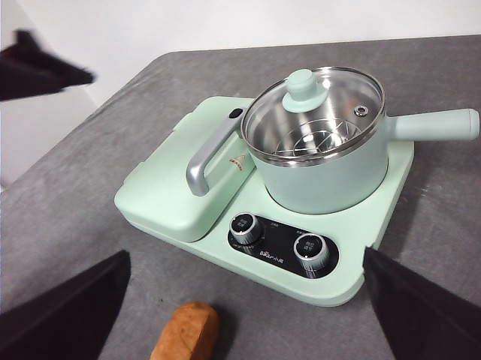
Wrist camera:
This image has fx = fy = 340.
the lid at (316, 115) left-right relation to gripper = Right.
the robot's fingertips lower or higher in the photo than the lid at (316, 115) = Lower.
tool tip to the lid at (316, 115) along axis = 25.3 centimeters.
